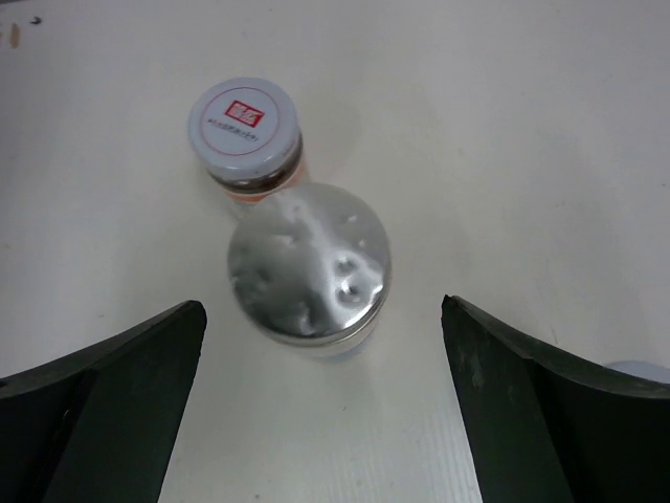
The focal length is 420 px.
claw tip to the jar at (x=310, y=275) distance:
1.6 cm
